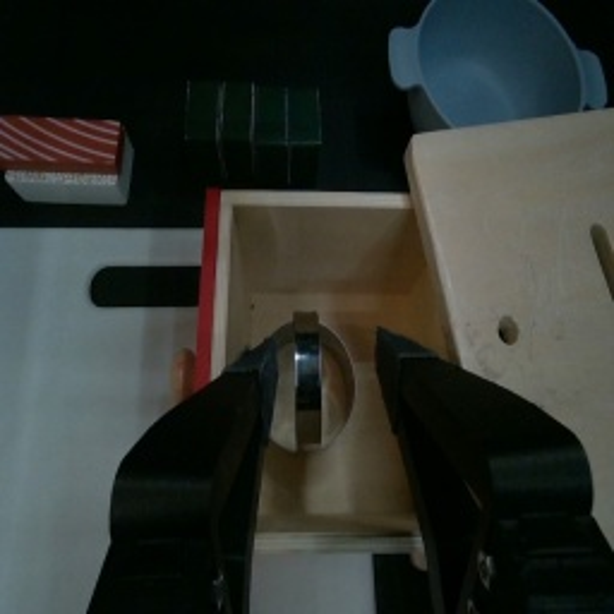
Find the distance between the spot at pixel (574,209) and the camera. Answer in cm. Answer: 16.2 cm.
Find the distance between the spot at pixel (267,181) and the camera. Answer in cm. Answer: 28.5 cm.
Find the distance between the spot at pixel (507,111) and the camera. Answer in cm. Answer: 29.7 cm.
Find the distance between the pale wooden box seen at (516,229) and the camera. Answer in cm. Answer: 15.7 cm.
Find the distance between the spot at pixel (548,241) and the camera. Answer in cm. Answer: 15.7 cm.
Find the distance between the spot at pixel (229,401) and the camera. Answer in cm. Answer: 9.4 cm.
